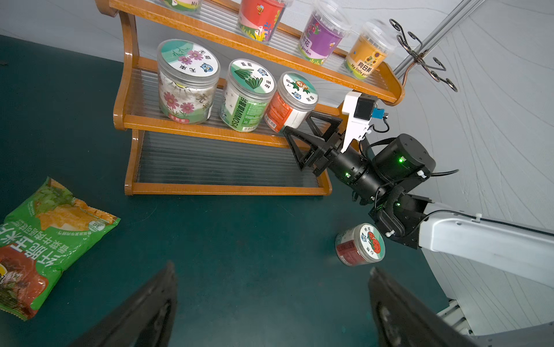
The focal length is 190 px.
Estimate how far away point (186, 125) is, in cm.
31.8
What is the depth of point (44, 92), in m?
0.397
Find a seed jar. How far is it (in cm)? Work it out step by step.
Position in the image: (189, 69)
Endpoints: (158, 81), (217, 81)
Size in the image = 217 - 158 = 59 px
Actual size: about 8.0 cm
Distance from the camera = focal length * actual size / size in the image = 190 * 8.0 / 59 = 25.8 cm
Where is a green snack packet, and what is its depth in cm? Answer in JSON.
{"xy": [49, 232], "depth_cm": 27.5}
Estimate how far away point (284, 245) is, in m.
0.458
